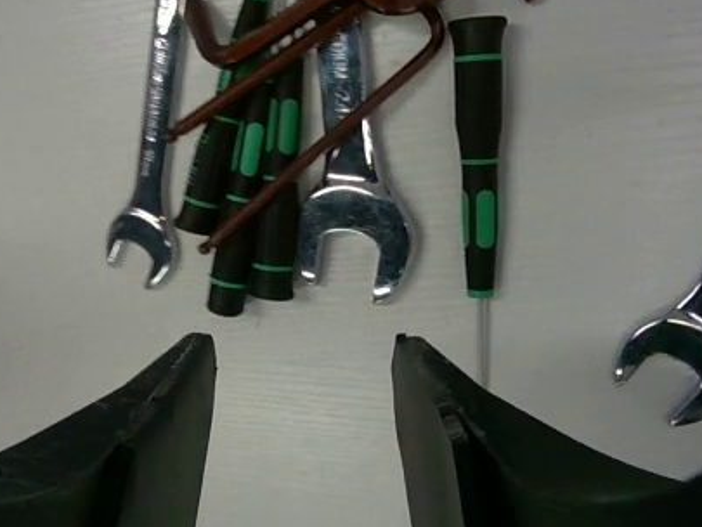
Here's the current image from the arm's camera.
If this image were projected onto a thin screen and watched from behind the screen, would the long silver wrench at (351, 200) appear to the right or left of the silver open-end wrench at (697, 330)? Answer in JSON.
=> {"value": "right"}
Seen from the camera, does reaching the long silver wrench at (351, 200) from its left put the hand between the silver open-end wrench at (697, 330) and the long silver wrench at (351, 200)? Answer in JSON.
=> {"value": "no"}
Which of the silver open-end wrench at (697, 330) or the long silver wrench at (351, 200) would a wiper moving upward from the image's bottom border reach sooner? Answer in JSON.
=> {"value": "the silver open-end wrench"}
